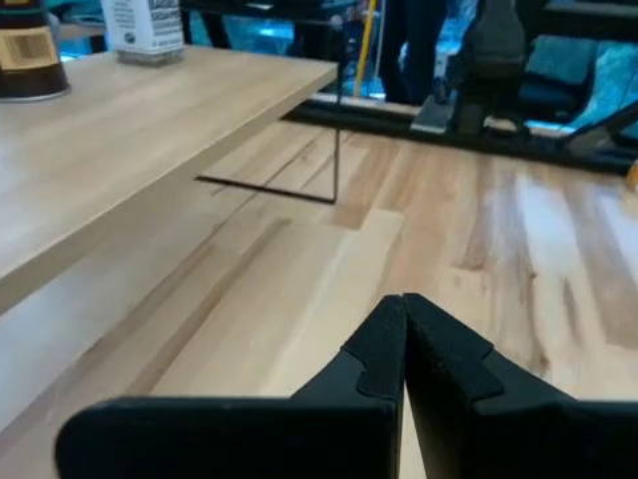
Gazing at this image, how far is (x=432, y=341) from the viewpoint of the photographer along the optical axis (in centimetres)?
7.6

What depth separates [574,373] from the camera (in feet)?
0.949

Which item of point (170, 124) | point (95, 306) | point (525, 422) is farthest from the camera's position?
point (95, 306)

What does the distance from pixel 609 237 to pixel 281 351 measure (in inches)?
15.49

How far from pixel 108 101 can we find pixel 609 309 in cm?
41.5

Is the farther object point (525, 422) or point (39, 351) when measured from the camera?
point (39, 351)

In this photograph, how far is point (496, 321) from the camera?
1.101 feet

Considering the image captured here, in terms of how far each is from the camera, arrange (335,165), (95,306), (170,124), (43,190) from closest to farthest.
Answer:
(43,190) < (170,124) < (95,306) < (335,165)

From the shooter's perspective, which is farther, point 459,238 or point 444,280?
point 459,238

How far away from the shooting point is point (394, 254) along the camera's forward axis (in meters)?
0.413

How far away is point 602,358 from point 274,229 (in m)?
0.309

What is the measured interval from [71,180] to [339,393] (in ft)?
0.544

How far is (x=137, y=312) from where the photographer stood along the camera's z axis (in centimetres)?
33.4

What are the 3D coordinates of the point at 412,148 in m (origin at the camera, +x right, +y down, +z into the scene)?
(0.147, -0.141, 0.660)

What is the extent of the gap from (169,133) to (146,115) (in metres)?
0.037

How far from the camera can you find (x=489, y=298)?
0.359 metres

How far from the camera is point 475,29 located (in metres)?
0.556

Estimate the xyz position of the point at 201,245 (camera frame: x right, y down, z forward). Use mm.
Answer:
(-110, 6, 416)

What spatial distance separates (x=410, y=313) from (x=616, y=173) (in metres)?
0.659

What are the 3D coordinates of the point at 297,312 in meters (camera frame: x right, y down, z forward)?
(-0.016, 0.057, 0.339)

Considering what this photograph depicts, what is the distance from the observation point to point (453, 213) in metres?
0.486

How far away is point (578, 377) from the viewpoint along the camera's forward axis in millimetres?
287

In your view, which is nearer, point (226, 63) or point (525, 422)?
point (525, 422)
